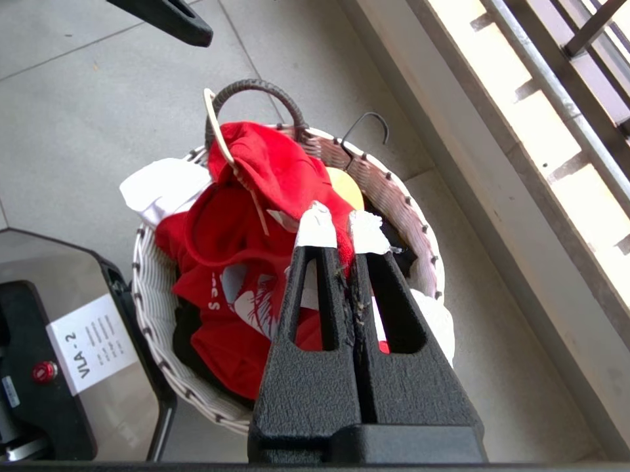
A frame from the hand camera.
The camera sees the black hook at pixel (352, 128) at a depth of 90.0 cm.
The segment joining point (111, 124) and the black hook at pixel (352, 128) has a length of 51.8 cm.
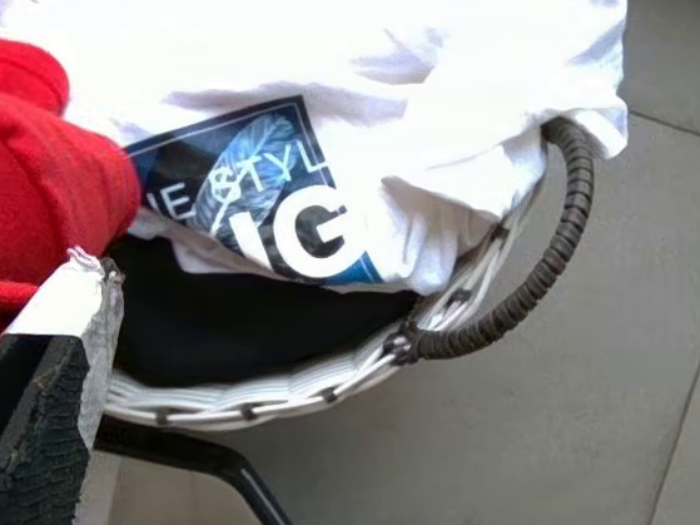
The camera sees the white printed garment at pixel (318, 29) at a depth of 40.5 cm.
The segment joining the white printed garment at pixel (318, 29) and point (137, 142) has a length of 10.4 cm.
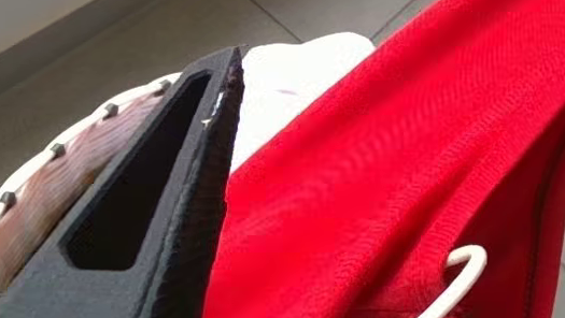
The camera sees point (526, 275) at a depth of 22.8 cm.
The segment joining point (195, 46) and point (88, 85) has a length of 14.5 cm.
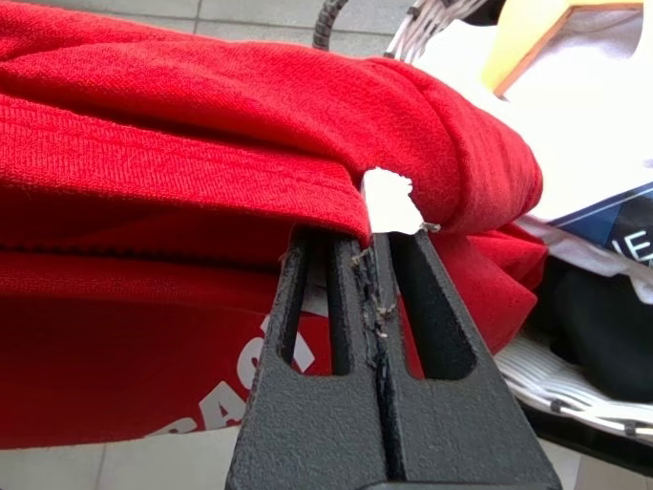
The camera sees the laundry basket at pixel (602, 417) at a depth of 39.3 cm.
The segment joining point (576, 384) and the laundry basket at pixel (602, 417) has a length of 3.5 cm.
